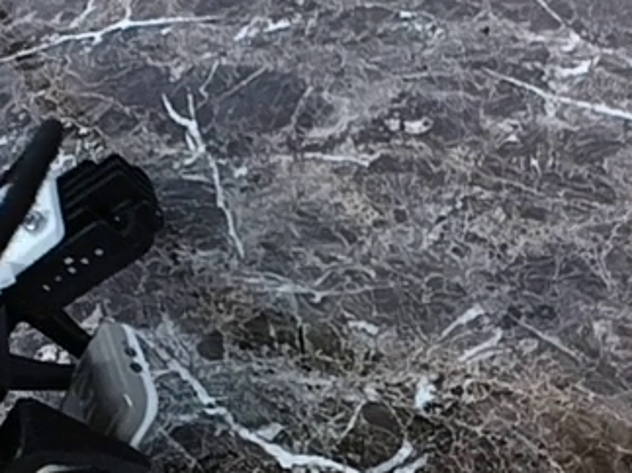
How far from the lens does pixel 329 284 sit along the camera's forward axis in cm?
34.5

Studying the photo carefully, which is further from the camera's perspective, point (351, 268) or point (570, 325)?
point (351, 268)

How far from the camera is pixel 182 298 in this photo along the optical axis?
367mm

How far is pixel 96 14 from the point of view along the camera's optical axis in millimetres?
588

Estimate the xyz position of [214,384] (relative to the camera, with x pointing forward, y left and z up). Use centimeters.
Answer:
(33.1, 5.2, -7.4)

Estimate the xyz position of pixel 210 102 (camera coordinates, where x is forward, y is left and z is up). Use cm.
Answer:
(45.7, 7.2, 9.4)

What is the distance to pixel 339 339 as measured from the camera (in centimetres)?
32.5

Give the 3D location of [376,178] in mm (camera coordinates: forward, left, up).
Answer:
(375, -34, 32)

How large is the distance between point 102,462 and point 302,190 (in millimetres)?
204

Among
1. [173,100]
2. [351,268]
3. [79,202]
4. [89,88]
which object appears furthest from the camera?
[89,88]

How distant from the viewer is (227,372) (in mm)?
332

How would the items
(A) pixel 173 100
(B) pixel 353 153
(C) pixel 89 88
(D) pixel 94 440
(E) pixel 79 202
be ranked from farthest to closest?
1. (C) pixel 89 88
2. (A) pixel 173 100
3. (B) pixel 353 153
4. (D) pixel 94 440
5. (E) pixel 79 202

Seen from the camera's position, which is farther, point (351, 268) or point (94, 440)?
point (351, 268)

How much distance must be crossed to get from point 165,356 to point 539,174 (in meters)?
0.223

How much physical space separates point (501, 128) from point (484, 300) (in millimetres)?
111

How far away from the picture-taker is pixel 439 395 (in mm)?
294

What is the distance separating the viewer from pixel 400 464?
0.281 m

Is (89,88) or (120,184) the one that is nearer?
(120,184)

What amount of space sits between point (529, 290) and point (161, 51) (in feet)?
1.142

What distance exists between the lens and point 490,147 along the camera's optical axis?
0.365m

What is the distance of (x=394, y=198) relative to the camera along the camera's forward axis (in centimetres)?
36.4

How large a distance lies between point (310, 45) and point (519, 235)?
0.214m

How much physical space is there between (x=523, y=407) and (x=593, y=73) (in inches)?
8.40
